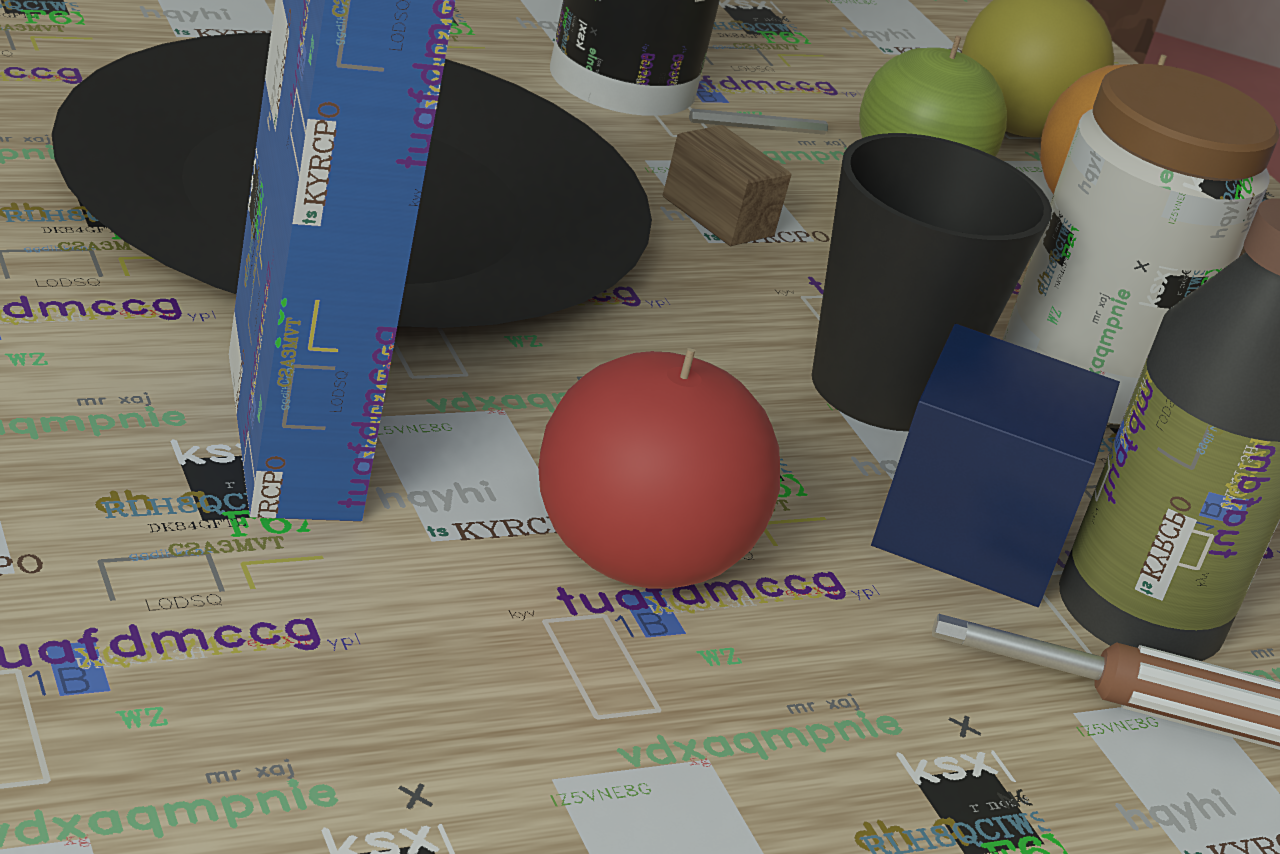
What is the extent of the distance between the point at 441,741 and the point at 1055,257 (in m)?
0.336

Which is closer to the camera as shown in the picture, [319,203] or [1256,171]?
[319,203]

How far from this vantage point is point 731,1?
1158 millimetres

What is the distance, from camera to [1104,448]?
0.862 m

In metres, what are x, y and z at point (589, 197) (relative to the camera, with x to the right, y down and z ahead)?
(-0.021, -0.094, 0.917)

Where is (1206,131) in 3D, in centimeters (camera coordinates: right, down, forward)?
(20.5, -10.7, 81.4)

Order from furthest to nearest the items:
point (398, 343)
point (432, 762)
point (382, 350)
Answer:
1. point (398, 343)
2. point (382, 350)
3. point (432, 762)

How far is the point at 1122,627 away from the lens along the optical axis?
2.460 ft

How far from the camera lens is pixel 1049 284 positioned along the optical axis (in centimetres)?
85.8

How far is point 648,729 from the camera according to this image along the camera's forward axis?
66.9 centimetres

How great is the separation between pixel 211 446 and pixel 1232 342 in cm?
32.9

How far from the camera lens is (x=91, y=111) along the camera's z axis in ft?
2.894

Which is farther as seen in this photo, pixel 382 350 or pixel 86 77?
pixel 86 77

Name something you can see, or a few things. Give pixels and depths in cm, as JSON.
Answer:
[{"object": "block", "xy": [995, 464], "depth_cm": 74.3}]

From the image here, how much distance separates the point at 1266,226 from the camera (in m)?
0.689

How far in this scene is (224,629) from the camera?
2.186 feet

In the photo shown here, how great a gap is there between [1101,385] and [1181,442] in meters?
0.067

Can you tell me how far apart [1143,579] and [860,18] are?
51.3cm
